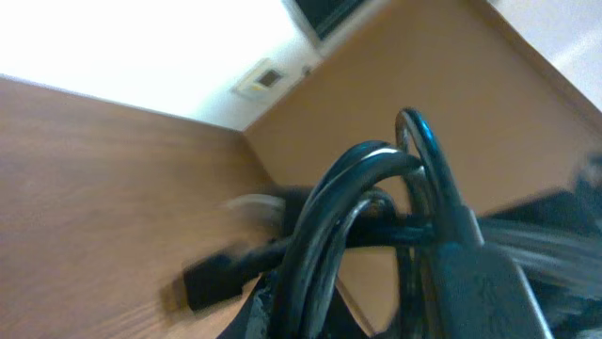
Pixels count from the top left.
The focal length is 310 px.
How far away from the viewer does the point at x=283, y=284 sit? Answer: 2.9 inches.
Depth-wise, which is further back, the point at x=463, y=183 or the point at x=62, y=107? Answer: The point at x=463, y=183 is deeper.
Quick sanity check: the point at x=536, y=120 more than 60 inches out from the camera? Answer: no
